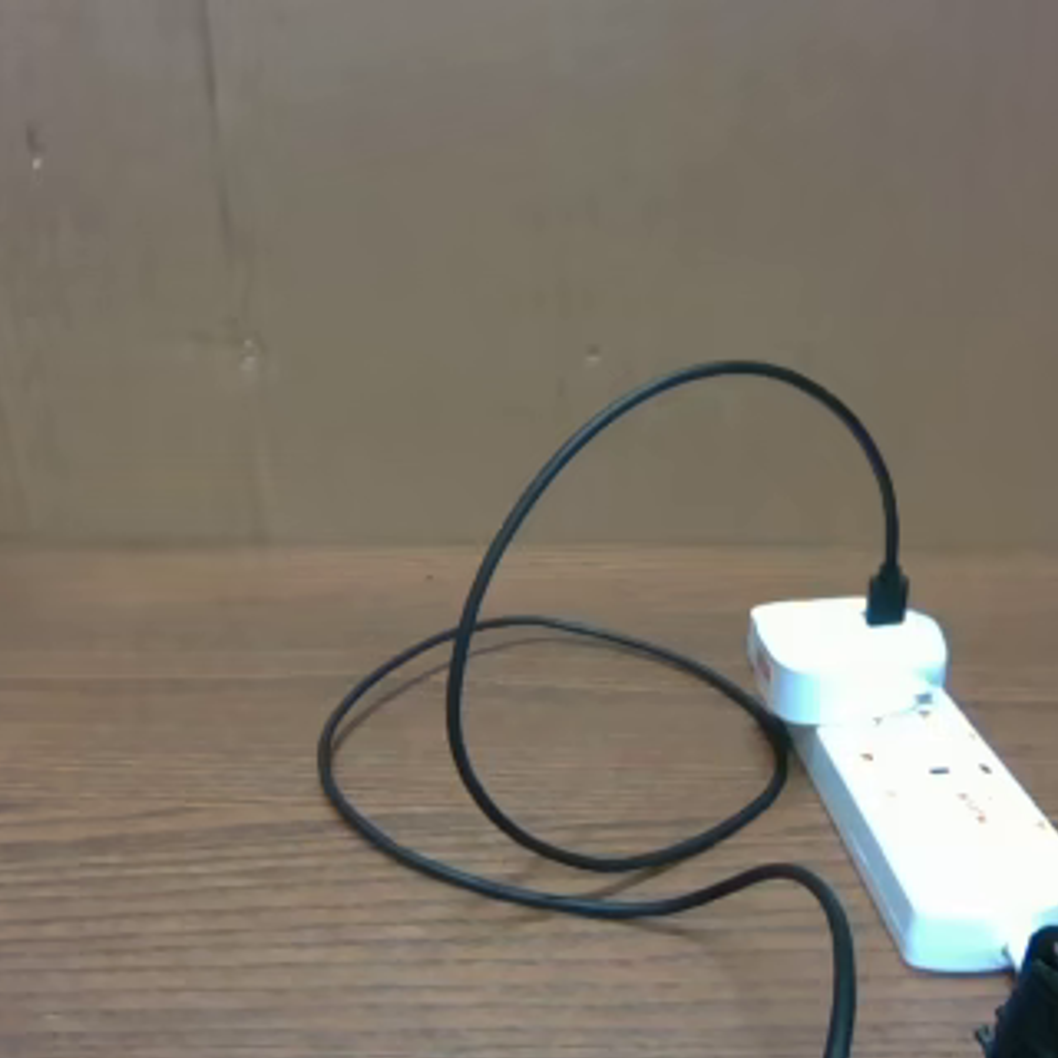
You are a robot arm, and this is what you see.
Is the white adapter block seen at <844, 666> narrow enough to fit between fingers that open to 100 millimeters? Reply YES or NO. -> YES.
Camera stays still; the white adapter block seen at <844, 666> moves. Right or left to be horizontally centred? -> left
